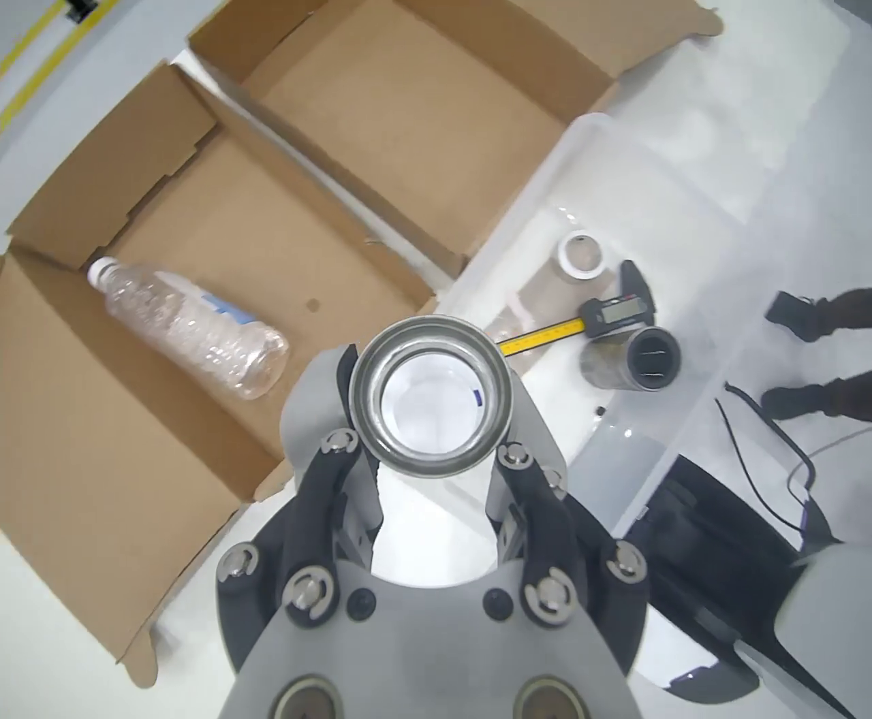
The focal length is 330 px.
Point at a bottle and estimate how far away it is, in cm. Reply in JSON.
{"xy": [190, 326], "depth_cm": 25.3}
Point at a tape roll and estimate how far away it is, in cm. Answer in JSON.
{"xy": [582, 254], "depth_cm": 31.7}
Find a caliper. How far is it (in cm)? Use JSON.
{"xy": [613, 314], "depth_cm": 30.4}
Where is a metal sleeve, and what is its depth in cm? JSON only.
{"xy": [431, 334], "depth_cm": 10.3}
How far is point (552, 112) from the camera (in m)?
0.322
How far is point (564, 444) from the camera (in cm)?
31.6
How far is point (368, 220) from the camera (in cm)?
31.7
